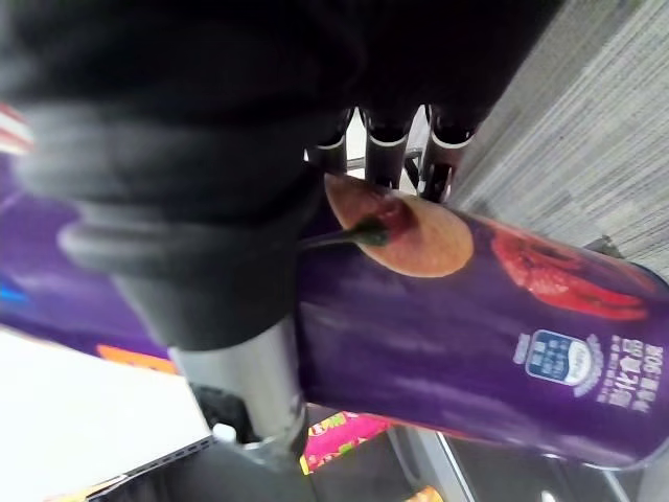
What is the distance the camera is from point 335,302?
8.4 cm

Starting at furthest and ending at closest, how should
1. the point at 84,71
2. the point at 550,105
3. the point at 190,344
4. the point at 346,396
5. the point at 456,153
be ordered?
the point at 550,105, the point at 456,153, the point at 346,396, the point at 190,344, the point at 84,71

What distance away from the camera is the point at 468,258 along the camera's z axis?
93 mm

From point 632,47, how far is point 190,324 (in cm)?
74.3

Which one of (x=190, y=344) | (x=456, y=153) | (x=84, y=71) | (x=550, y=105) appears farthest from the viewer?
(x=550, y=105)

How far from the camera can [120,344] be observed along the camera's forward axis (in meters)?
0.09

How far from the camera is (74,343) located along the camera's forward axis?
0.09 meters

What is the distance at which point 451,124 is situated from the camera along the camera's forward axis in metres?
0.10

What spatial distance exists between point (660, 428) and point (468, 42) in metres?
0.11

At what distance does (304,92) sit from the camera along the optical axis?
2.01 inches

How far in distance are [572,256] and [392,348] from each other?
0.07 meters

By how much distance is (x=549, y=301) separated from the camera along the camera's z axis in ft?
0.29

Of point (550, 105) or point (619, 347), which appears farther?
point (550, 105)

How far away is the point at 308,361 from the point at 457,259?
51 mm

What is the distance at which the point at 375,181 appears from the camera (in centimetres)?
13.5

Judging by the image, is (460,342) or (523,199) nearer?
(460,342)

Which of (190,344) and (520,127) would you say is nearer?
(190,344)

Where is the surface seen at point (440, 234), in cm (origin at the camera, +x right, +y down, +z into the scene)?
(3.5, -0.8, 9.5)

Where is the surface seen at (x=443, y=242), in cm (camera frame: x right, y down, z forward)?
(3.5, -0.6, 9.4)

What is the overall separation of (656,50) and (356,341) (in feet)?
2.30

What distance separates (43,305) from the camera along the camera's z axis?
0.08 metres

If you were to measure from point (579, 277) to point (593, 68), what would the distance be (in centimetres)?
67.7

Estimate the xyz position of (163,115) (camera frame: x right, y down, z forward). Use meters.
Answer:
(-0.022, -0.020, 0.043)
